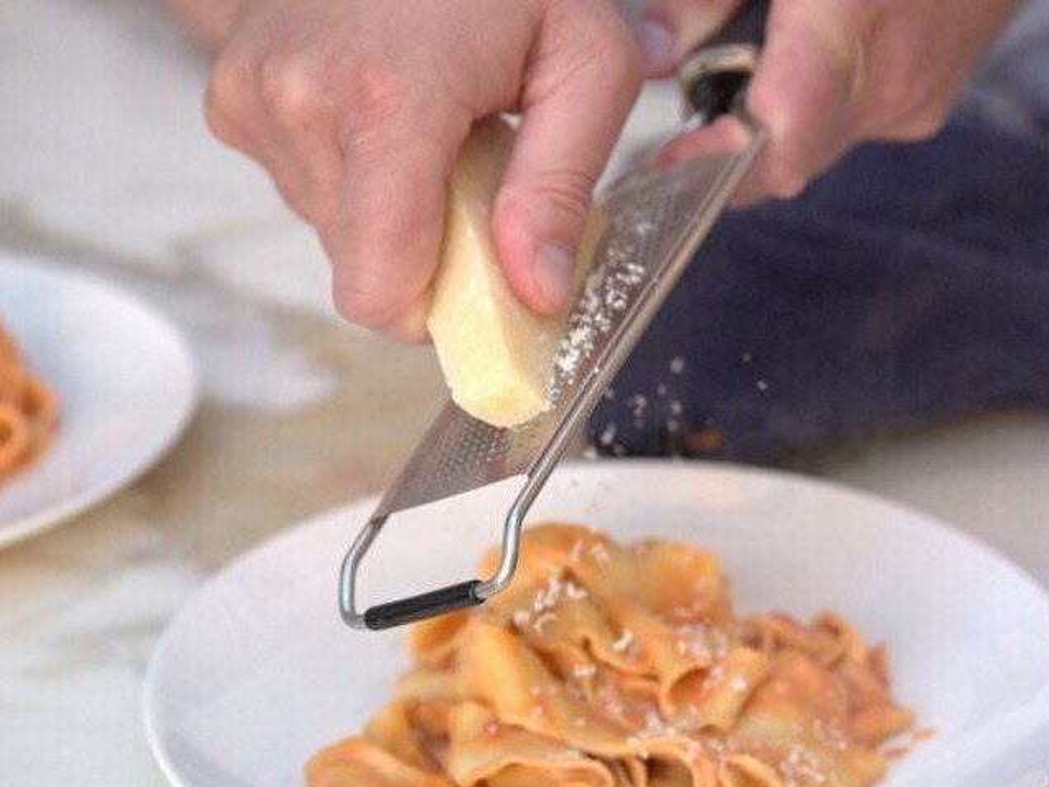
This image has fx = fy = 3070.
From the viewpoint of this photo, the grater metal frame at pixel column 620, row 339 is 0.791 meters away.
The depth of the spot at column 929, row 65 minus the depth of the block of parmesan cheese at pixel column 484, row 299 comes out to 0.192 meters.
Relative to the camera, the pappardelle pasta at pixel column 614, row 718 sits at a depth of 0.848 meters.
